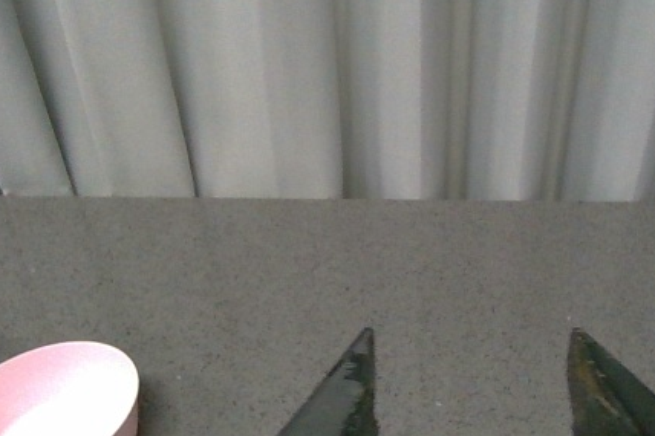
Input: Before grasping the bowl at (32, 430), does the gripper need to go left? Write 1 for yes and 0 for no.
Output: 1
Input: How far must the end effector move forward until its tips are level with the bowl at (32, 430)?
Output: 21 cm.
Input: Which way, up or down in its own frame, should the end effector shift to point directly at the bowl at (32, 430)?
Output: Down.
